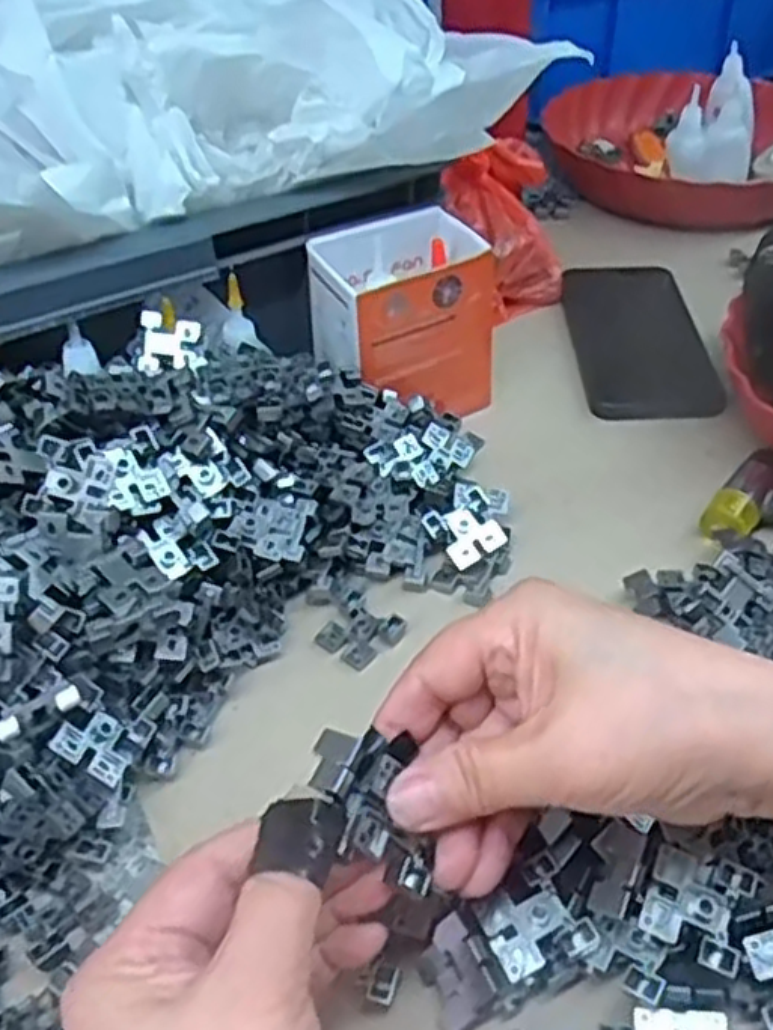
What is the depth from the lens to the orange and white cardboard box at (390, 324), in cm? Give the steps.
Edge pixels: (440, 207), (440, 411)
Real size across the view ~ 11.3 cm
Size in pixels = 411 - 207 = 204 px
Focal length ~ 950 px
Distance from the camera = focal length * real size / size in pixels = 950 * 11.3 / 204 = 52.6 cm
